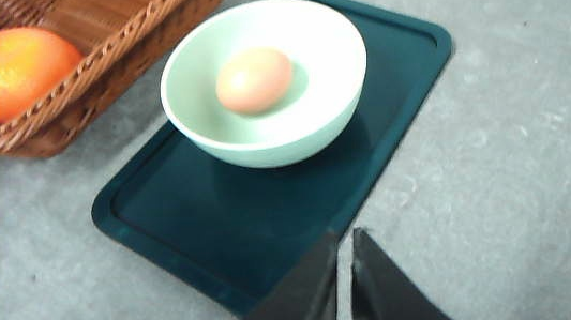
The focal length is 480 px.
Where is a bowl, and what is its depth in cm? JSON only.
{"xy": [324, 45], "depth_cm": 35.0}
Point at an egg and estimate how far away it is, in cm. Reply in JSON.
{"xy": [254, 78], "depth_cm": 33.8}
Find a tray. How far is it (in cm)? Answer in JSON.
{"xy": [225, 227], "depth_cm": 31.2}
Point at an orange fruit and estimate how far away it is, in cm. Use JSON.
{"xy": [32, 59], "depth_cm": 33.5}
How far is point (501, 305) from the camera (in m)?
0.272
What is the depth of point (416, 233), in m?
0.302
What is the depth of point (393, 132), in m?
0.342
